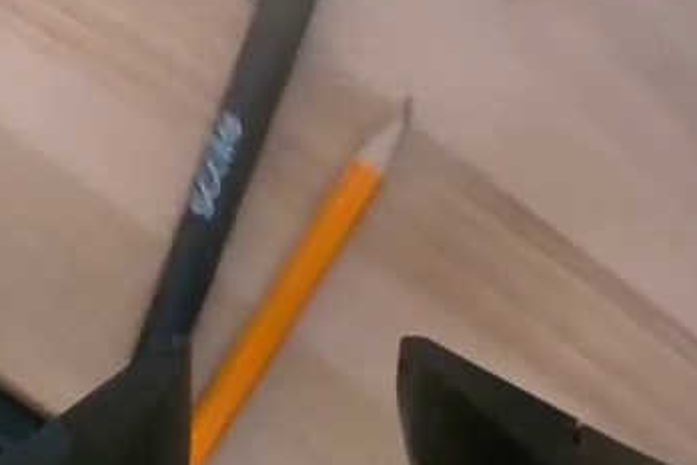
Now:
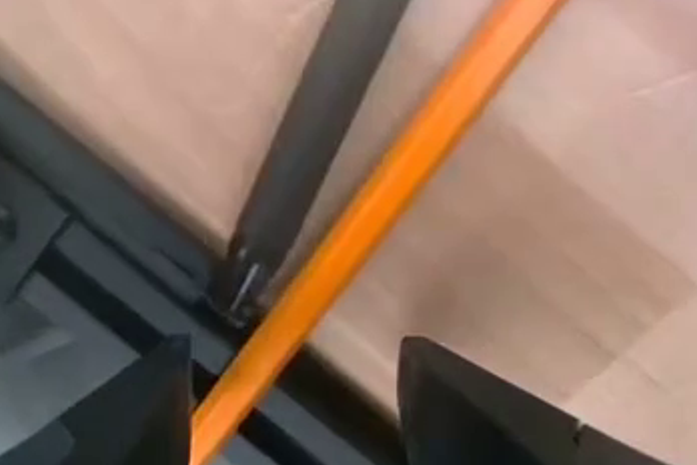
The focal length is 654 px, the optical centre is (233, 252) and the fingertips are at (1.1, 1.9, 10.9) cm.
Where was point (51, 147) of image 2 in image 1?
out of view
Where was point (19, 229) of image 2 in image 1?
out of view
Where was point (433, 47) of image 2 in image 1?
[245, 293]
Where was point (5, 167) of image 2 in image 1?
out of view
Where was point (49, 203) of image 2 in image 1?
out of view
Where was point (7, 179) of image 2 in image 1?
out of view
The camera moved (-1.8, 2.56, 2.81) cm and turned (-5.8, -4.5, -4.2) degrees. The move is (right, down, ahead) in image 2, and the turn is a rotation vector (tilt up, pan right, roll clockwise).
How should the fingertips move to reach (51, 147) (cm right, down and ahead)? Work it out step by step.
Same point in image 1: out of view, so can't triangulate
Estimated depth ≈ 10.7 cm
Right of the camera = (x - centre x) × depth / focal length = (51 - 233) × 10.7 / 654 = -3.0 cm
Down from the camera = (y - centre y) × depth / focal length = (147 - 252) × 10.7 / 654 = -1.7 cm
Offset = (right, down, depth) - fingertips = (-3.0, -1.7, 10.7) - (1.1, 1.9, 10.9) = (-4.1, -3.6, -0.2) cm
Between the fingers? no
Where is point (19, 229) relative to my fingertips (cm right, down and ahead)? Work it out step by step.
Same point in image 1: out of view, so can't triangulate
Estimated depth ≈ 10.9 cm
Right of the camera = (x - centre x) × depth / focal length = (19 - 233) × 10.9 / 654 = -3.6 cm
Down from the camera = (y - centre y) × depth / focal length = (229 - 252) × 10.9 / 654 = -0.4 cm
Offset = (right, down, depth) - fingertips = (-3.6, -0.4, 10.9) - (1.1, 1.9, 10.9) = (-4.7, -2.3, 0.0) cm
Between the fingers? no
